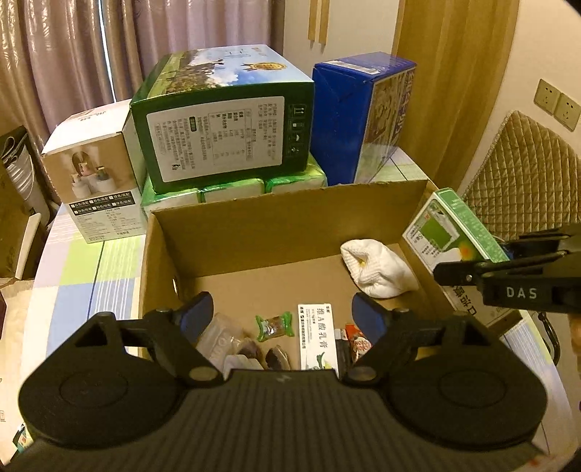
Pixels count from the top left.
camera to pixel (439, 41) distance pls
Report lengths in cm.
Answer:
45.3 centimetres
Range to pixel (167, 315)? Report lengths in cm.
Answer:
9.4 centimetres
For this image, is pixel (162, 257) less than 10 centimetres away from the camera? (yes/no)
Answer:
no
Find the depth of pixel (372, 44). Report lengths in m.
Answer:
0.521 metres
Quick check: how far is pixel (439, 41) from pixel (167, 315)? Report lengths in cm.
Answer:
74.0 centimetres
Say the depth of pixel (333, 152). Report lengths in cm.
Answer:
40.1 centimetres
